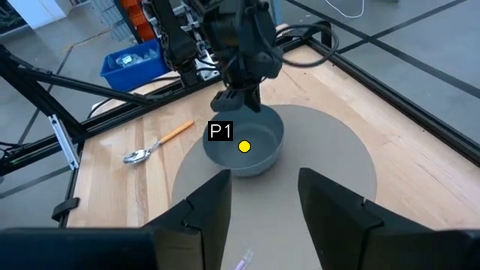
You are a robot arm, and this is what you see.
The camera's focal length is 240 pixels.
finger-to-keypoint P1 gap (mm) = 404
